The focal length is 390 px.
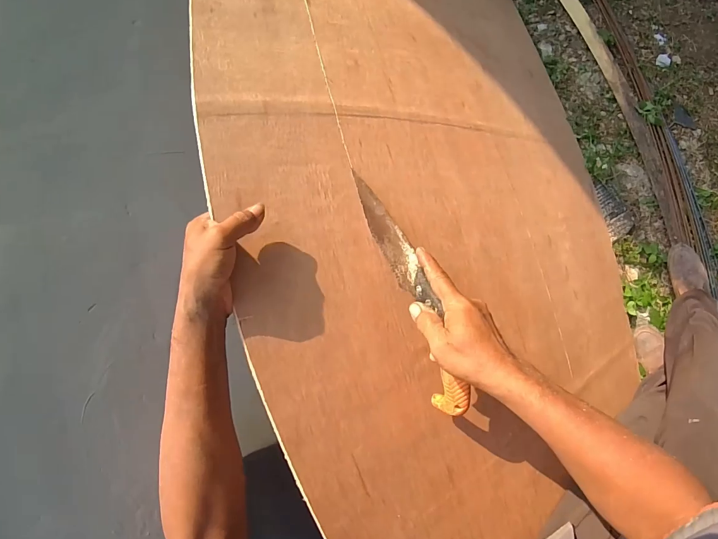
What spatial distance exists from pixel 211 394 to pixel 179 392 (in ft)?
0.104

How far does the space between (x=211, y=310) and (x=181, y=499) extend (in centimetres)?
17.7

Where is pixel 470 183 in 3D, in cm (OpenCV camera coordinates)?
(18.5, -15.2, 64.1)

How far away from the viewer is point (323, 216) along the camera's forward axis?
0.469 meters

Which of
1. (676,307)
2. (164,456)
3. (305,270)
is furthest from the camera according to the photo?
(676,307)

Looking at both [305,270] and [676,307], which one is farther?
[676,307]

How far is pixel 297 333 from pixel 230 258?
4.25 inches

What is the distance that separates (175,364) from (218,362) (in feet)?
0.147

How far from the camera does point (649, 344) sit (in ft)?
2.873

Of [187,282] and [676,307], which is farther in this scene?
[676,307]

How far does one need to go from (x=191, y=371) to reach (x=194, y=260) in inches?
3.99

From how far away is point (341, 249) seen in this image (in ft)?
1.542

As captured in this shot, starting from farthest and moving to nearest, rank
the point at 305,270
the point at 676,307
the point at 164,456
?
1. the point at 676,307
2. the point at 305,270
3. the point at 164,456

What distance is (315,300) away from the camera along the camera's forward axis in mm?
431

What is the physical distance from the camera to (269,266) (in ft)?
1.360

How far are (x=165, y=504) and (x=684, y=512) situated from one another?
18.13 inches

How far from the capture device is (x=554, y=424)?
0.304 meters

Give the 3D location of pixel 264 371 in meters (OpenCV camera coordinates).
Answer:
(-0.097, 0.098, 0.376)

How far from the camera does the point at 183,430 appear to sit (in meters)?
0.306

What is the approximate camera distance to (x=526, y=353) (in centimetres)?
61.1

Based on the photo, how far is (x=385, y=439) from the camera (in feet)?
1.400

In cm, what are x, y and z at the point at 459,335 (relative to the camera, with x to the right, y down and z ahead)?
(9.8, 6.4, 37.0)
